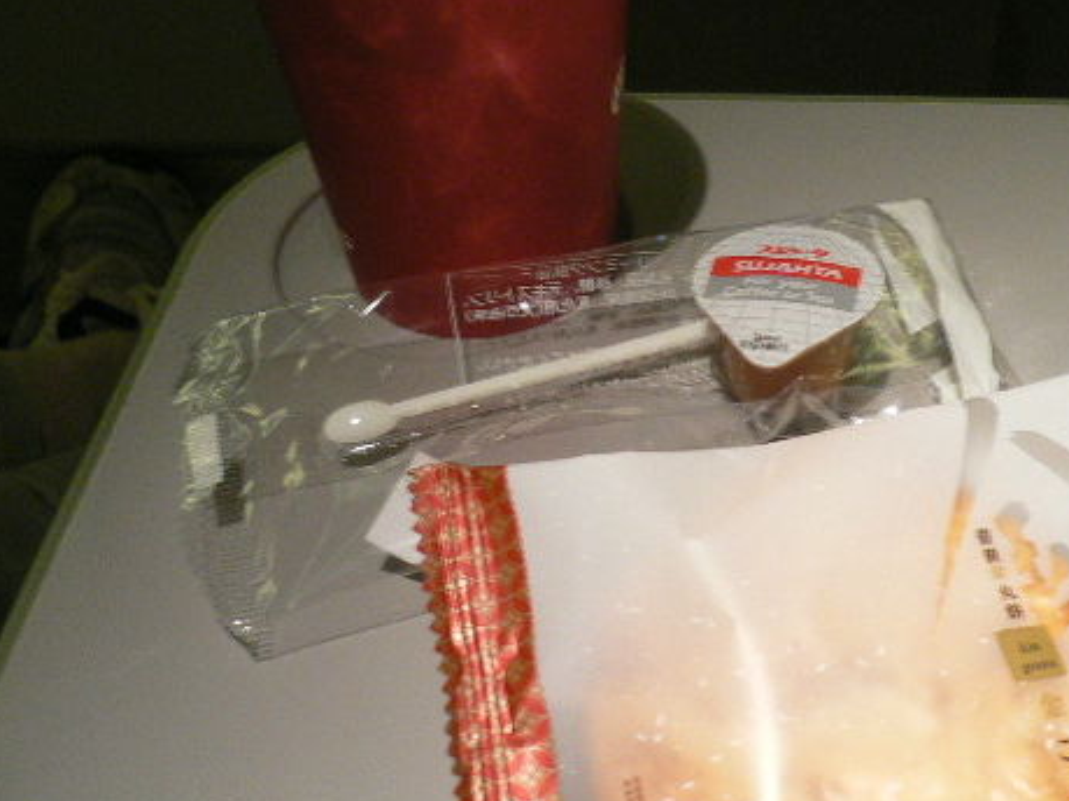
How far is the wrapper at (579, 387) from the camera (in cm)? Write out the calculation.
Edges: (183, 507), (964, 273)
True size ≈ 15.5 cm
Size in pixels = √((964 - 183)² + (507 - 273)²) = 815 px
Focal length ≈ 1530 px
Depth = focal length × true size / size in pixels = 1530 × 15.5 / 815 = 29.1 cm
